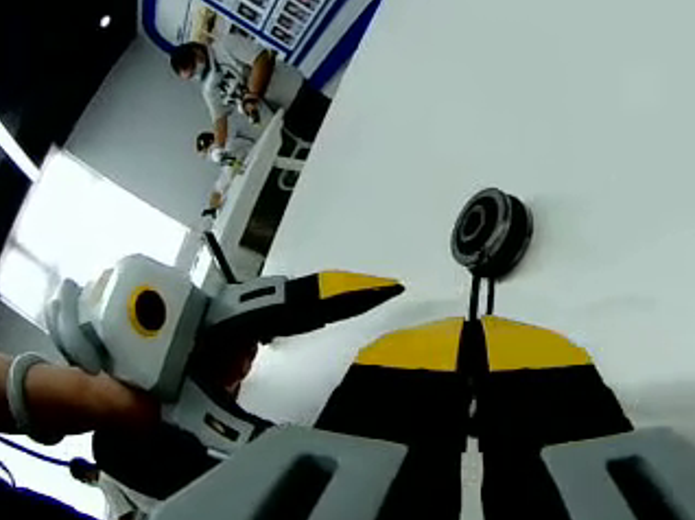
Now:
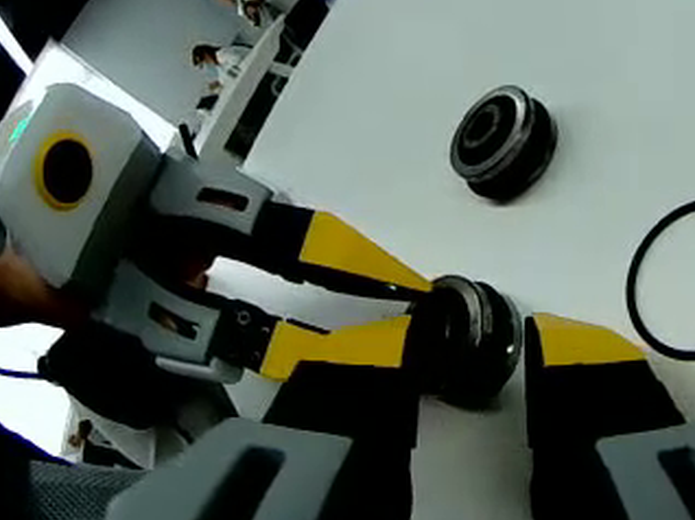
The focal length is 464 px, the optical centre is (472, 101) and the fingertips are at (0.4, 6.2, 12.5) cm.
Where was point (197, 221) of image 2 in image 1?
[244, 314]
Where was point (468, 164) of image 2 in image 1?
[465, 254]
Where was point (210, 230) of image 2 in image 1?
[255, 315]
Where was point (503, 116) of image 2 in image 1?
[488, 214]
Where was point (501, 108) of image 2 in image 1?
[486, 207]
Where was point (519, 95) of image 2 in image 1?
[499, 195]
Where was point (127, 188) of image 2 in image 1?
[187, 321]
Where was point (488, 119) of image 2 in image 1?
[477, 217]
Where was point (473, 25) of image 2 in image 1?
[460, 126]
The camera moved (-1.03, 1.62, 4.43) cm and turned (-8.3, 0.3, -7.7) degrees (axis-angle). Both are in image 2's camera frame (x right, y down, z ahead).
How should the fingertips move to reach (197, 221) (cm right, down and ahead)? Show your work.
Same point in image 1: (244, 314)
Lens distortion: too large to triangulate
Depth by eye: about 15.2 cm
Right of the camera: about -10.6 cm
Down from the camera: about 4.6 cm
Offset = (right, down, depth) - fingertips = (-10.6, 4.6, 15.2) - (0.4, 6.2, 12.5) = (-11.0, -1.6, 2.7) cm
Is that point where the fingertips would close? no
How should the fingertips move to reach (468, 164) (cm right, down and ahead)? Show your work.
Same point in image 1: (465, 254)
Lens distortion: too large to triangulate
Depth by eye: about 17.7 cm
Right of the camera = (x - centre x) * depth / focal length = (468 - 472) * 17.7 / 464 = -0.2 cm
Down from the camera = (y - centre y) * depth / focal length = (164 - 101) * 17.7 / 464 = 2.4 cm
Offset = (right, down, depth) - fingertips = (-0.2, 2.4, 17.7) - (0.4, 6.2, 12.5) = (-0.6, -3.8, 5.2) cm
Is that point where the fingertips would close? no
